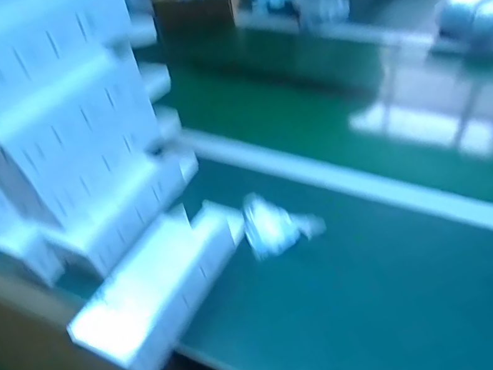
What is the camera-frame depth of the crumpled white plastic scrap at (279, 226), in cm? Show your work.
Edges: (243, 226), (326, 227)
Actual size parallel to the image plane ≈ 11.5 cm
Size in the image = √((326 - 243)² + (227 - 226)²) = 83 px
Focal length ≈ 390 px
Distance from the camera = focal length × actual size / size in the image = 390 × 11.5 / 83 = 54.0 cm
